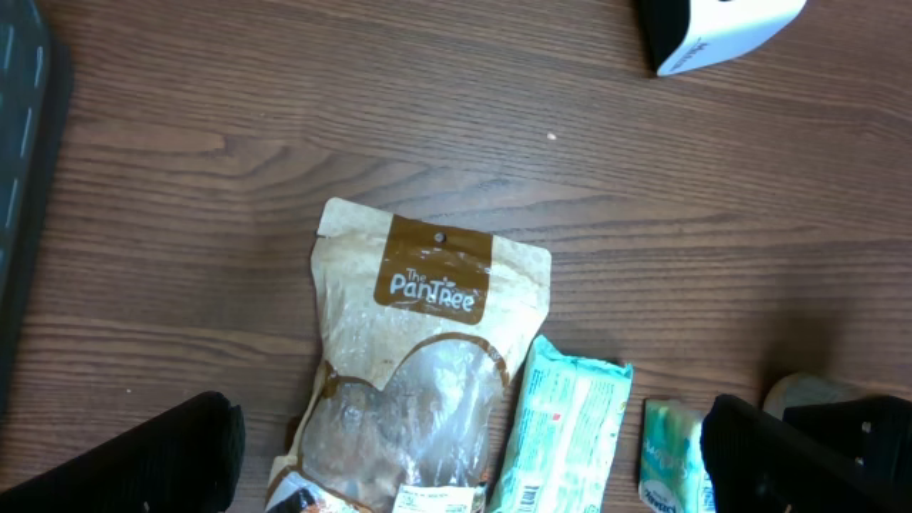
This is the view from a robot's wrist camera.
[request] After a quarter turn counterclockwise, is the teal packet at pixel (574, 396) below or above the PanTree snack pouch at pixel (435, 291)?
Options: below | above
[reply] above
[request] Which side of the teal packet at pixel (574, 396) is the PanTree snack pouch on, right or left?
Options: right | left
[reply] left
